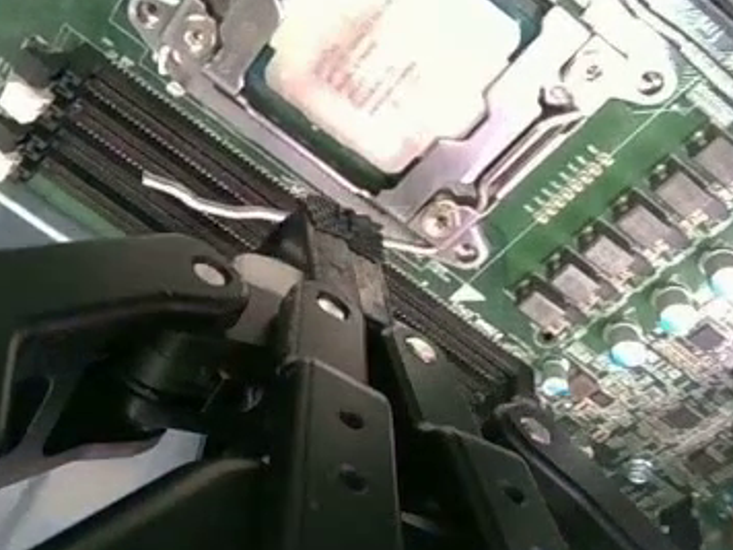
<question>Estimate, in the real 3D scene, the distance from the surface at x=707, y=542 to the cpu cover at x=235, y=5. [inches] Number only.</question>
<answer>7.4</answer>
<question>Distance of the surface at x=707, y=542 from camera < 20 inches? (yes/no)</question>
<answer>yes</answer>
<question>the surface at x=157, y=184 or the cpu cover at x=235, y=5 nearer to camera</question>
<answer>cpu cover at x=235, y=5</answer>
<question>The surface at x=126, y=419 or the surface at x=729, y=223, farther from camera?</question>
<answer>surface at x=729, y=223</answer>
<question>Range to the surface at x=194, y=303, in inches? Number only.</question>
<answer>4.1</answer>
<question>Depth to the surface at x=363, y=415, please. [inches] Number only.</question>
<answer>3.7</answer>
<question>Work out how far the surface at x=392, y=69 is from the camera's viewpoint. [inches] Number only.</question>
<answer>6.9</answer>
<question>what's the real distance the surface at x=363, y=415 to the surface at x=194, y=303
[inches] Number only.</question>
<answer>1.1</answer>
